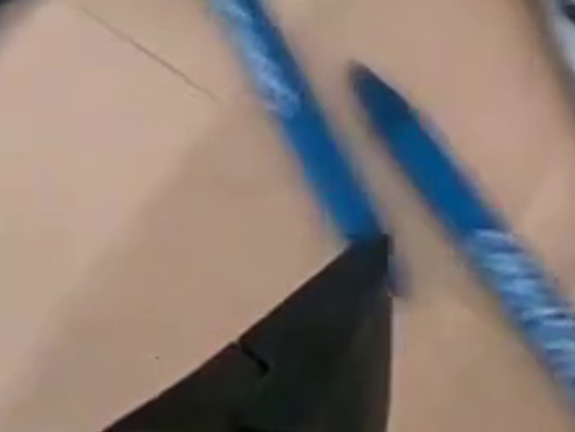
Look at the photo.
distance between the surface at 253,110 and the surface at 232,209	18 millimetres.
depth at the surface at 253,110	154 millimetres.
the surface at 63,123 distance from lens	160 millimetres.
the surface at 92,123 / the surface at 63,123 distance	5 millimetres.
